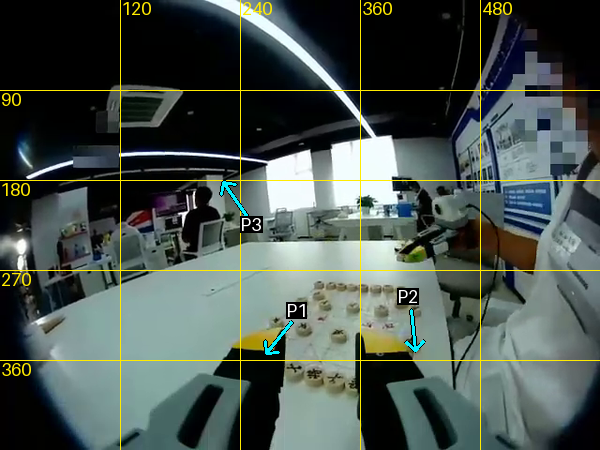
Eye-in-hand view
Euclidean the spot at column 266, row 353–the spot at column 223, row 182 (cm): 764
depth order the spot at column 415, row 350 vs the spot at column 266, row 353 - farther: spot at column 415, row 350
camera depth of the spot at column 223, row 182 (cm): 657
